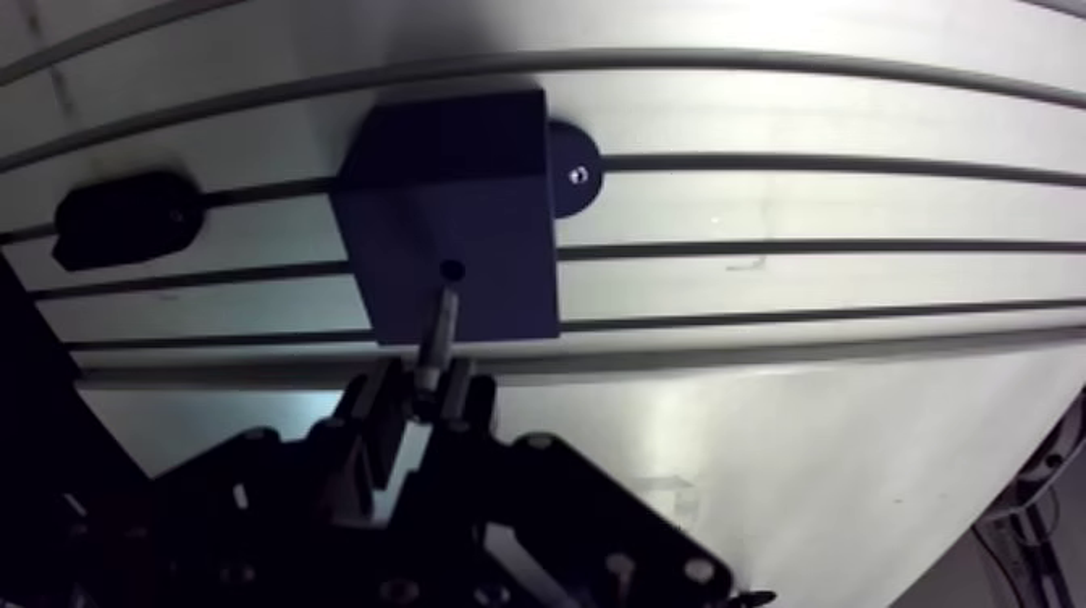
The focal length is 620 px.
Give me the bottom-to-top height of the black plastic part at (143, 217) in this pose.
31 mm
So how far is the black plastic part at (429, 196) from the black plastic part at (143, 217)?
178 mm
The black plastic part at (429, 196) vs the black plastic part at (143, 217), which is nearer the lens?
the black plastic part at (429, 196)
